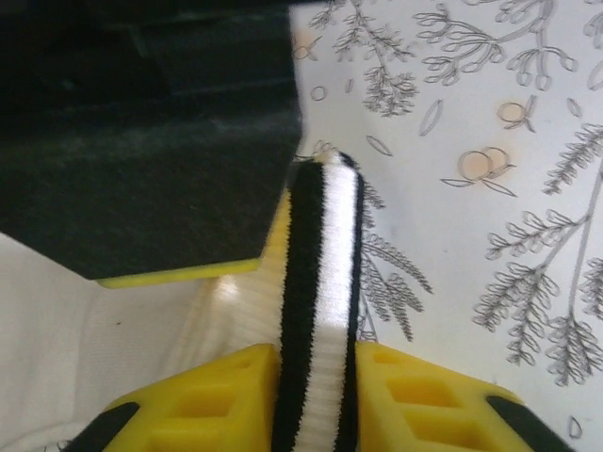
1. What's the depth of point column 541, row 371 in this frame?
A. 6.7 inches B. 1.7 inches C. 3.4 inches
C.
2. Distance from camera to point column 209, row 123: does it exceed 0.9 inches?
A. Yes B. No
A.
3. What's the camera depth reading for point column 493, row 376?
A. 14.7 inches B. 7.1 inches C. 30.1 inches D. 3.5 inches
D.
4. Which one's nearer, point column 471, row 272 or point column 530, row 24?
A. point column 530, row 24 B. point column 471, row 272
B.
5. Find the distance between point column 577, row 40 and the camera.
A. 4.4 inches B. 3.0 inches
A.
